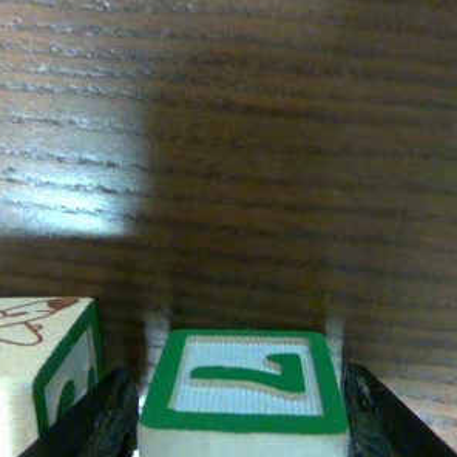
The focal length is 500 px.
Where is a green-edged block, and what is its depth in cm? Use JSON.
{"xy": [281, 377], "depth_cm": 8.1}
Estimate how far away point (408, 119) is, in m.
0.084
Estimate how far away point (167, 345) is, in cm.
9.0
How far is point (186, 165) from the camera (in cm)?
8.8
